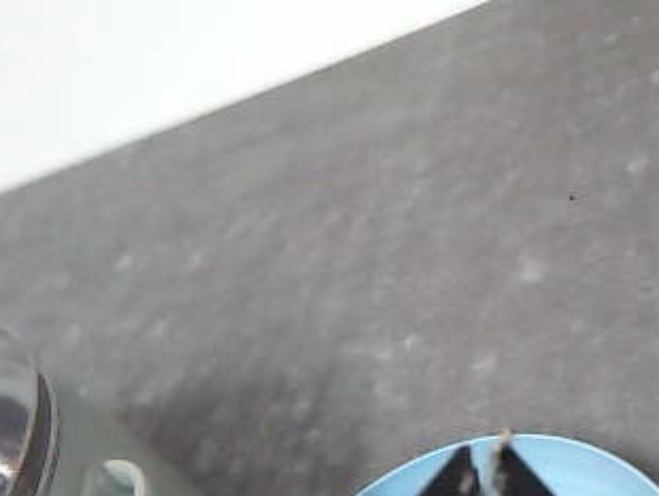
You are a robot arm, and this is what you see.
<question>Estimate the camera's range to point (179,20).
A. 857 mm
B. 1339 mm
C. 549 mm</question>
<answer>A</answer>
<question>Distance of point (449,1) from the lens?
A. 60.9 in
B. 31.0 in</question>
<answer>B</answer>
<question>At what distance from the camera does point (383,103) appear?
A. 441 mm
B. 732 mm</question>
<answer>B</answer>
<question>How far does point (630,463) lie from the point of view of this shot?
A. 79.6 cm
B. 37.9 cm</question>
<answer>B</answer>
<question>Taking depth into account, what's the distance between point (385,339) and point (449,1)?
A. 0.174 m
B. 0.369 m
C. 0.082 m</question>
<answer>B</answer>
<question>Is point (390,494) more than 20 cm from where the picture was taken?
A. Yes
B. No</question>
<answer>A</answer>
